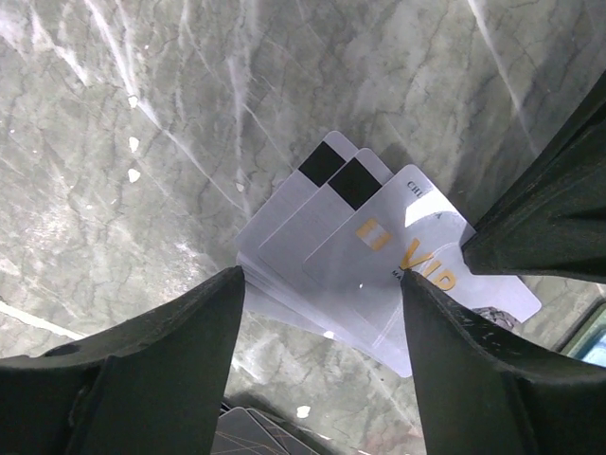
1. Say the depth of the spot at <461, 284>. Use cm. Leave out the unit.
16
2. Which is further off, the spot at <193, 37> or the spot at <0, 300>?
spot at <0, 300>
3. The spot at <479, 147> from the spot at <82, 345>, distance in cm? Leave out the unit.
14
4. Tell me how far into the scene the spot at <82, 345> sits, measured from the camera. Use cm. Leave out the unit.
8
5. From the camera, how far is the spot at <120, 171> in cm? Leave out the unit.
14
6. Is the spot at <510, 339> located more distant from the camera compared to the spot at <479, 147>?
no
